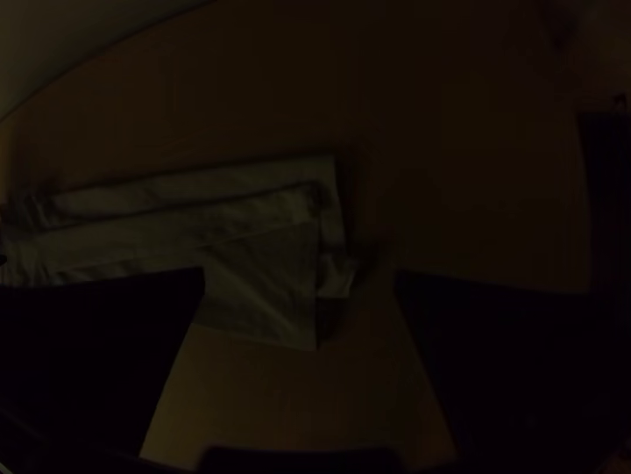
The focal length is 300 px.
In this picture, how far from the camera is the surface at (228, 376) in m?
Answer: About 0.304 m.
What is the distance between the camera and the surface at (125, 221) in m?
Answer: About 0.301 m.
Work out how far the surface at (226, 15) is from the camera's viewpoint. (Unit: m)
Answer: About 0.273 m.
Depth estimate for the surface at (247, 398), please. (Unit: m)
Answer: About 0.303 m.
